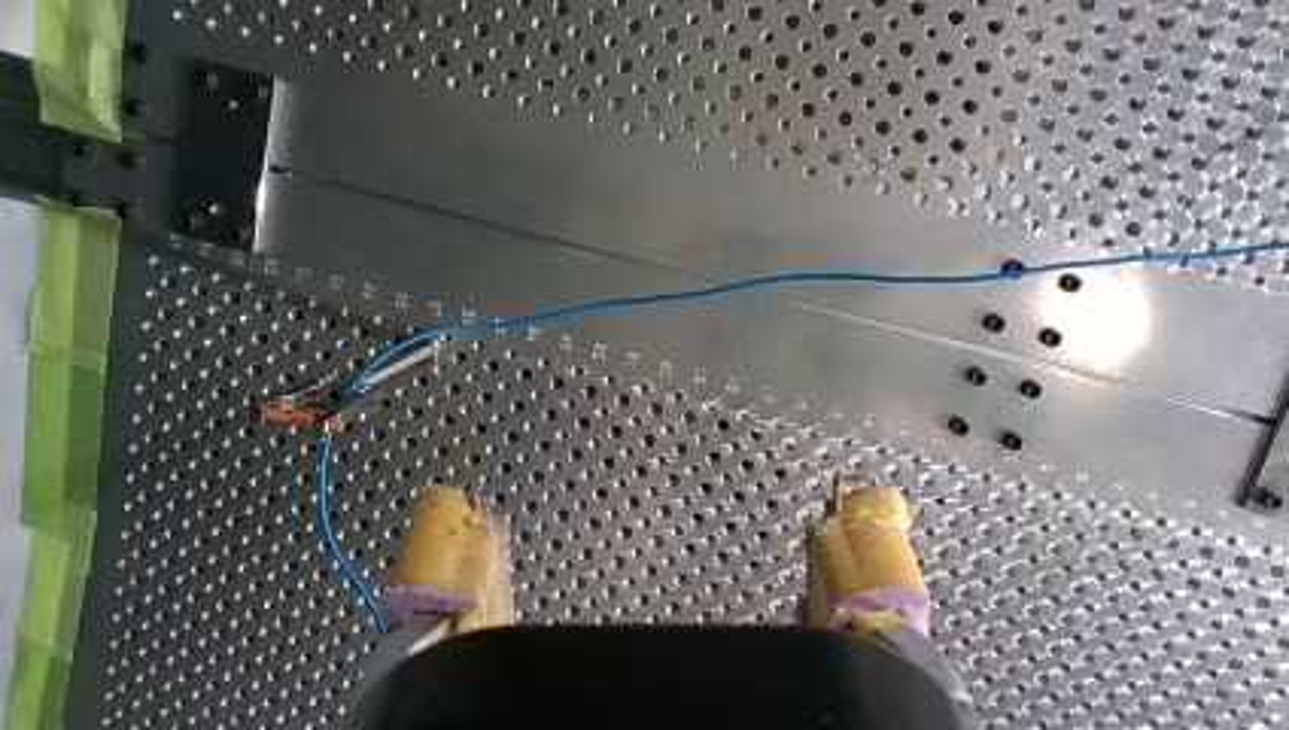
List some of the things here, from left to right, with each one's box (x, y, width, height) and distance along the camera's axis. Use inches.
- black metal bracket: [0, 43, 274, 206]; 20.7 in
- green tape: [3, 204, 116, 526]; 21.9 in
- green tape: [33, 0, 95, 143]; 20.3 in

